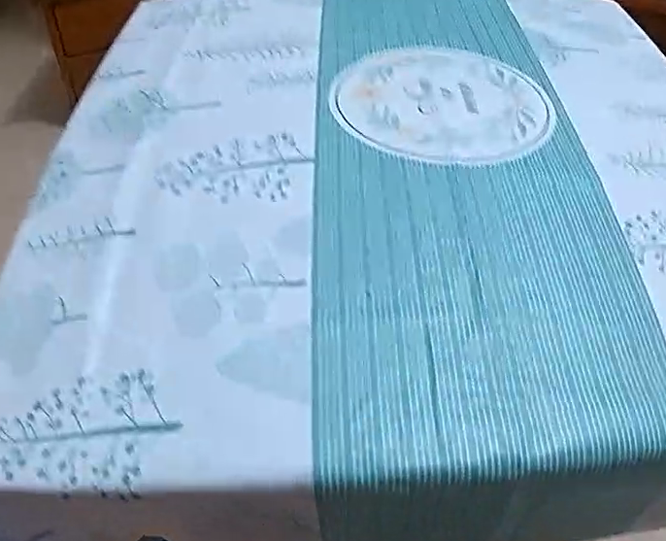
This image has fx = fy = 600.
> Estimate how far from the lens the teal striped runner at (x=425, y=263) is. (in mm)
391 millimeters
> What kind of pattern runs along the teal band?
Thin, light lengthwise stripes
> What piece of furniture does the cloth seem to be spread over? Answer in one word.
Table
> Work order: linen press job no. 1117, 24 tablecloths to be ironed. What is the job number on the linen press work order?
Job no. 1117
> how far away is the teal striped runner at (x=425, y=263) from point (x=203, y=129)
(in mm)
240 millimeters
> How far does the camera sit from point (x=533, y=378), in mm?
330 millimeters
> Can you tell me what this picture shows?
A pale cover printed with plant and tree shapes, with a striped teal band and an oval emblem, is draped over a table.
